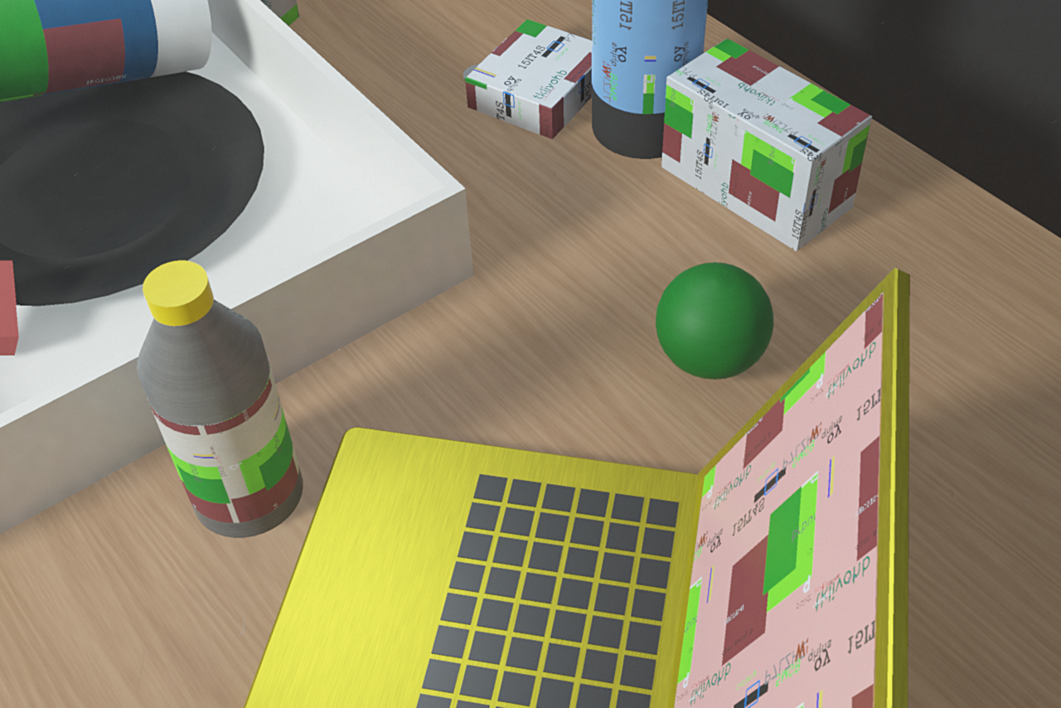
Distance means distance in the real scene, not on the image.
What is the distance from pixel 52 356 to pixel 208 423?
21.7 cm

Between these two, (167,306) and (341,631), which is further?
(341,631)

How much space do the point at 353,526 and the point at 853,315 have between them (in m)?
0.287

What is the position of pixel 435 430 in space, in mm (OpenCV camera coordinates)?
(-55, 45, 745)

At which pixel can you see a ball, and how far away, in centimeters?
(714, 321), 71.4 centimeters

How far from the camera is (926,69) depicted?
1.037 m

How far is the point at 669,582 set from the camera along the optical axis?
660 millimetres

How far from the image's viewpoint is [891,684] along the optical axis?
1.425 feet

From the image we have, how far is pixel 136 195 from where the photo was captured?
879 mm

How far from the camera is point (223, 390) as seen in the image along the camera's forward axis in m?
0.614

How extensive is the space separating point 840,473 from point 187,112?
0.592 m

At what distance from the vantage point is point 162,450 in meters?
0.742

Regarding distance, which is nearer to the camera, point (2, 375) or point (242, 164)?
point (2, 375)

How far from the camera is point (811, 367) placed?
1.998 feet

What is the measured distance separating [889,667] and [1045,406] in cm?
35.9

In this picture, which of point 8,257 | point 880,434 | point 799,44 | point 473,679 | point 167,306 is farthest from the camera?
point 799,44

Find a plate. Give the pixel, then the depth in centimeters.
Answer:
(120, 182), 88.8 centimeters

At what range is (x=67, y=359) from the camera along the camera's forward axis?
31.00 inches

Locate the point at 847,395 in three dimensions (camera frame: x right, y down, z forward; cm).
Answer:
(13.8, 1.8, 55.7)
